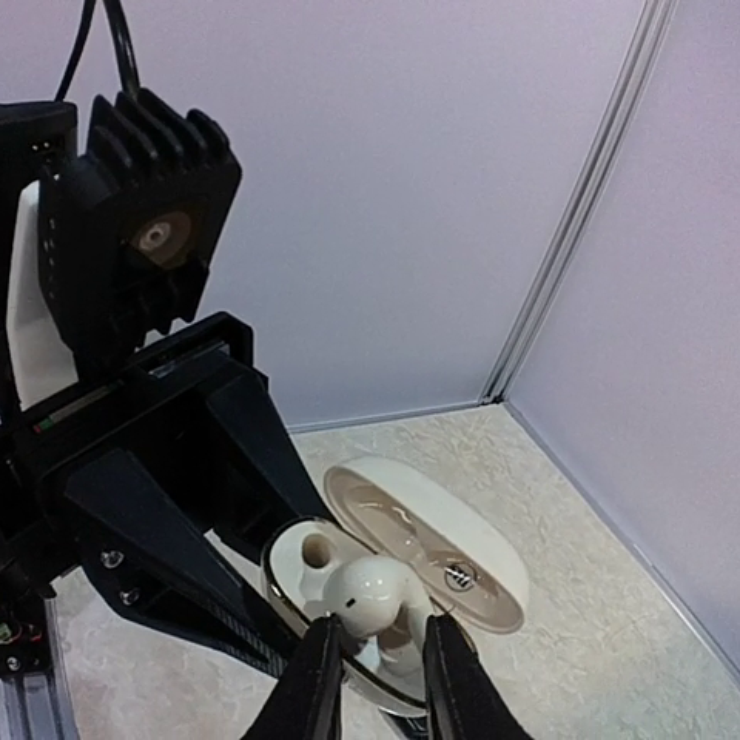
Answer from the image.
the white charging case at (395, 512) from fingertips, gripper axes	Right by 0.003m, then up by 0.014m, then forward by 0.023m
